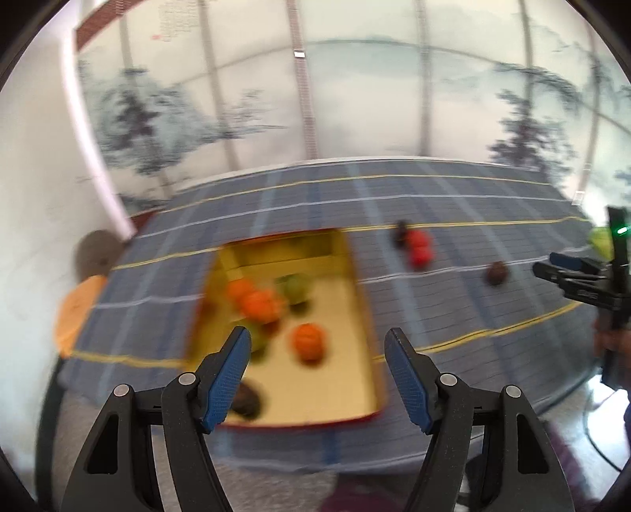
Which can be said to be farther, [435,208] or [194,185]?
[194,185]

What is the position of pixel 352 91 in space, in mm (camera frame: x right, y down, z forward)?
(143, -685, 764)

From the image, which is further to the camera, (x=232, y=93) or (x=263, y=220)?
(x=232, y=93)

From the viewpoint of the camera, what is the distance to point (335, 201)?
1.531 ft

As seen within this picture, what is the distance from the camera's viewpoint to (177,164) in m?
1.151

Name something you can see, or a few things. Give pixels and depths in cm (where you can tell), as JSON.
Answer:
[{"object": "blue plaid tablecloth", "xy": [453, 316], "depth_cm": 25.0}, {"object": "orange stool", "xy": [76, 310]}, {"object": "dark brown fruit", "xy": [497, 271], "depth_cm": 26.1}]

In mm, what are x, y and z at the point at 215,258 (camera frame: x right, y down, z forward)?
(-131, -9, 295)

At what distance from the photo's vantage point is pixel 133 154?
105.6cm

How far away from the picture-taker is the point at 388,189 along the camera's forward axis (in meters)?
0.488

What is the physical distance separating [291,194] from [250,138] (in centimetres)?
74.4

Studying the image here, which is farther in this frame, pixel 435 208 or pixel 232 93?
pixel 232 93

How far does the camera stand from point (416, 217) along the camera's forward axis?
0.401m

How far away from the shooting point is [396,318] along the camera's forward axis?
0.261 metres

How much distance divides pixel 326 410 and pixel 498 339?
0.209m

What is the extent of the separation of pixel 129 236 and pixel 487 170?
2186 millimetres

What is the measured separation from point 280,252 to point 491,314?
0.965 ft

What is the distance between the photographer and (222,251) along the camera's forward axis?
0.313 meters

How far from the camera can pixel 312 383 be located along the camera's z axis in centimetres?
21.9
